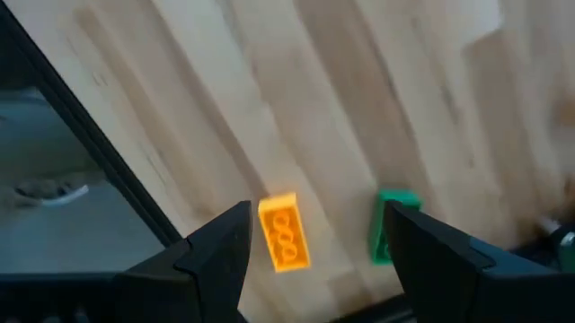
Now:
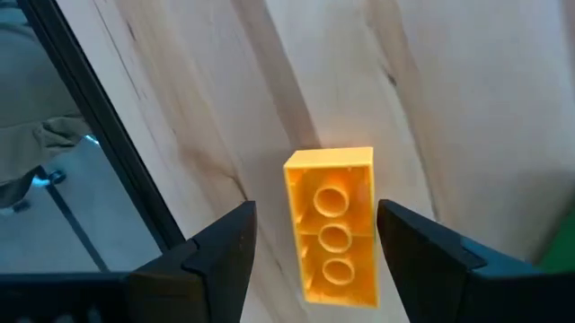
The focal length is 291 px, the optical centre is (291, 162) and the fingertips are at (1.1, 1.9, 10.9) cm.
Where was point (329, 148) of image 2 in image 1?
[274, 197]
